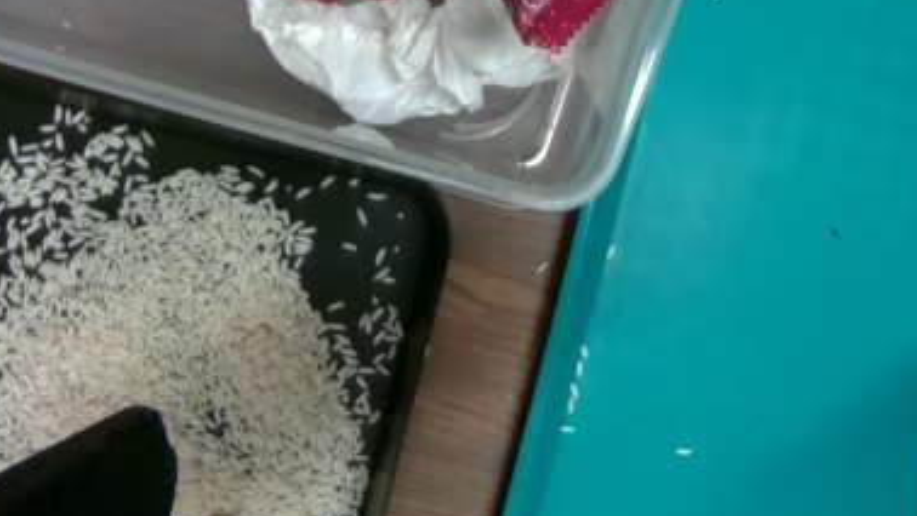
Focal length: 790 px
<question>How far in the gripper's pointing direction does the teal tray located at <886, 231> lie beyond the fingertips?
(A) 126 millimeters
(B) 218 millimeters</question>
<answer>(B) 218 millimeters</answer>
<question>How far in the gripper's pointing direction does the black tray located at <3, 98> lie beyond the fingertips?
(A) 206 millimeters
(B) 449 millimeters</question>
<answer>(A) 206 millimeters</answer>
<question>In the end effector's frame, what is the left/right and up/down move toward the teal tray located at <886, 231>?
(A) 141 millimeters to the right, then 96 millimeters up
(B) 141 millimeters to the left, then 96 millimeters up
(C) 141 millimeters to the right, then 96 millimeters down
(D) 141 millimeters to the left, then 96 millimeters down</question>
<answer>(C) 141 millimeters to the right, then 96 millimeters down</answer>
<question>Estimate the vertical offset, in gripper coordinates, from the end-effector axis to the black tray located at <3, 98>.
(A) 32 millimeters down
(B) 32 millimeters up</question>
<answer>(A) 32 millimeters down</answer>
